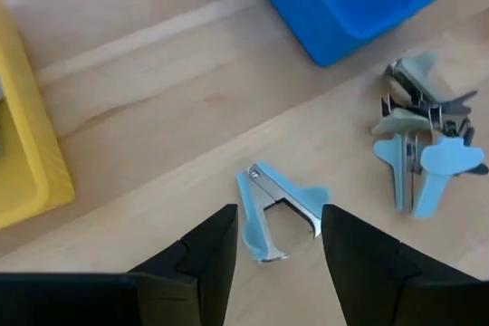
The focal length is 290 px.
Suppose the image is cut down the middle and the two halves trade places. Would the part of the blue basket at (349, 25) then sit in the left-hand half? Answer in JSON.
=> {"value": "yes"}
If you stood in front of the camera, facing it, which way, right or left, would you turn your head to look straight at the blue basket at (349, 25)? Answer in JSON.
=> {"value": "left"}
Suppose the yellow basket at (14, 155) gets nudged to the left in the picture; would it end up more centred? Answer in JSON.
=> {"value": "no"}
